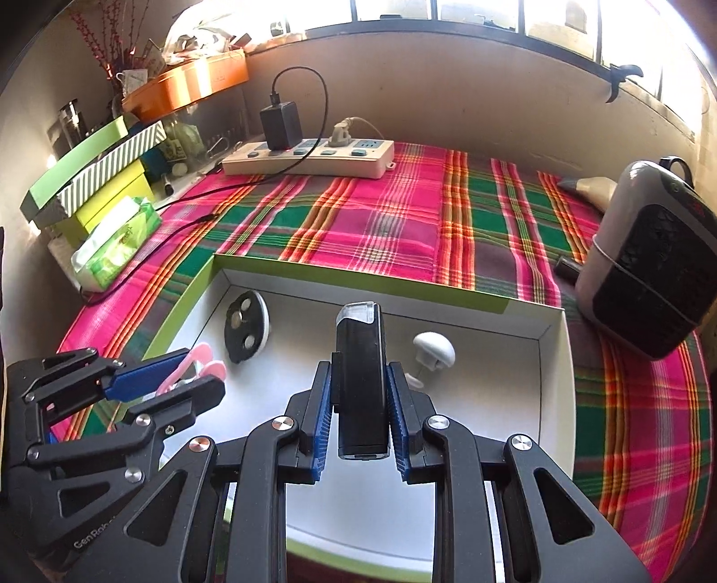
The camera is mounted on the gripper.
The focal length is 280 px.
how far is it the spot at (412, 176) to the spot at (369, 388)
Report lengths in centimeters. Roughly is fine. 28 cm.
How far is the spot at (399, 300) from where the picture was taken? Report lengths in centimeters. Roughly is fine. 16 cm.
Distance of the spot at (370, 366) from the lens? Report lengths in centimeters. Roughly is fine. 11 cm.
